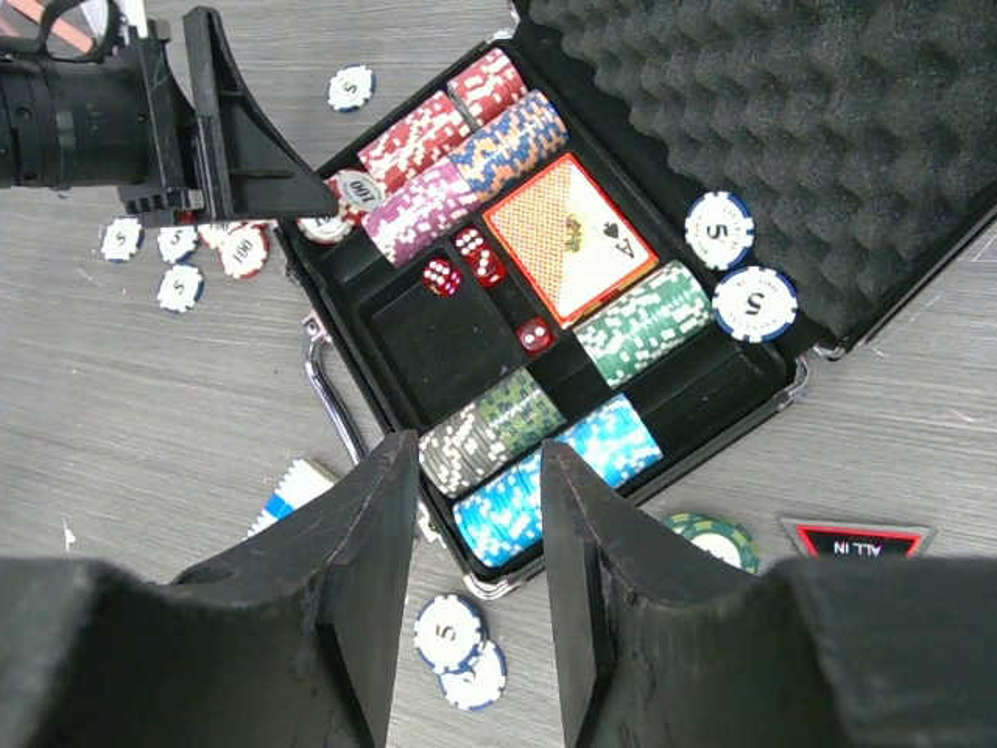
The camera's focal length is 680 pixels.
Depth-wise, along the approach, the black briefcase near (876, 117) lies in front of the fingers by 0.143 m.
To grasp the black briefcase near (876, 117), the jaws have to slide right.
